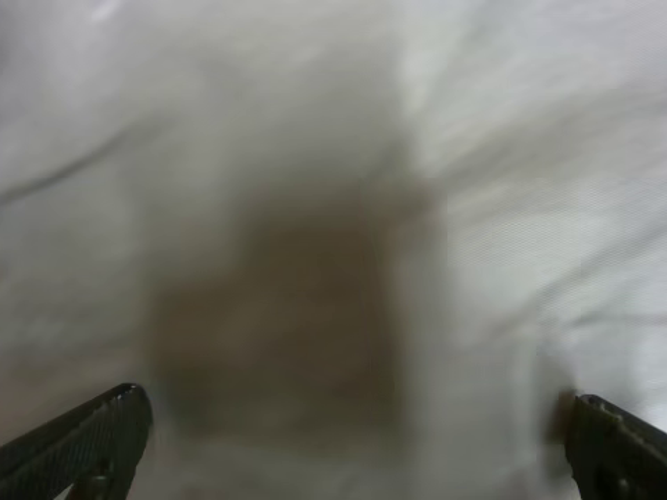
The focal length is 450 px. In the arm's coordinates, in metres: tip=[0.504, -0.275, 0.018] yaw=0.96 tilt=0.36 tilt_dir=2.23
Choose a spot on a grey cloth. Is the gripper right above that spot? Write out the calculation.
Grey cloth: at (366, 217)
Going straight down, the gripper lands at: (352, 395)
Gap right in the image ≈ 0.002 m
Gap up in the image ≈ 0.041 m
Image right, in the arm's axes = (cos(yaw), sin(yaw)) = (cos(0.96), sin(0.96)) = (0.574, 0.819)
Image up, in the arm's axes = (-sin(yaw), cos(yaw)) = (-0.819, 0.574)
Move = gap right · image right + gap up · image up = 0.002 · (0.574, 0.819) + 0.041 · (-0.819, 0.574) = (-0.032, 0.025) m
New position = tip + move = (0.504, -0.275) + (-0.032, 0.025) = (0.472, -0.250) m
Length of the move = √((-0.032)² + 0.025²) = 0.041 m
Lined up (within 0.02 m)? 0.041 ≥ 0.02, so no
